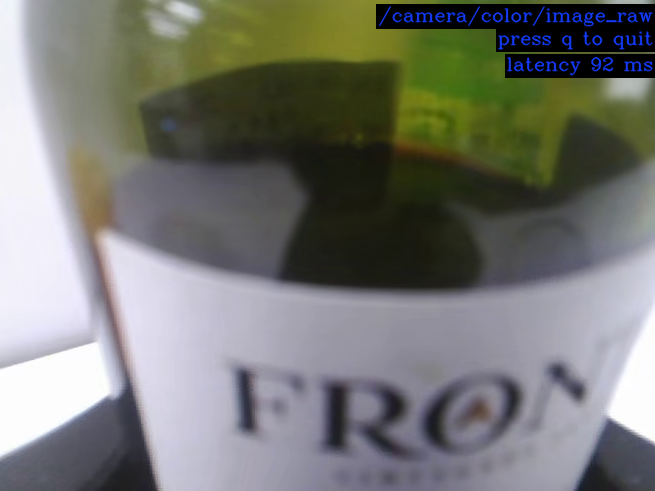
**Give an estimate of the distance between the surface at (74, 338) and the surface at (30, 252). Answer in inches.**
2.2 inches

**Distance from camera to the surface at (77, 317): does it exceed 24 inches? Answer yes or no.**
No

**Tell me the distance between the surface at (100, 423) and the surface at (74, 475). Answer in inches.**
0.6 inches

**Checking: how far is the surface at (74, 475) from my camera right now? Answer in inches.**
2.5 inches

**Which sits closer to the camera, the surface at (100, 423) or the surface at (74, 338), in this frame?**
The surface at (100, 423)

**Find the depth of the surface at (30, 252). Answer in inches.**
10.4 inches

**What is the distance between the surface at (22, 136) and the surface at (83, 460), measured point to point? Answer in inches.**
8.2 inches

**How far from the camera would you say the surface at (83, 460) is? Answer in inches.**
2.6 inches

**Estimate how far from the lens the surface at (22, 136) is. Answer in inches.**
9.1 inches

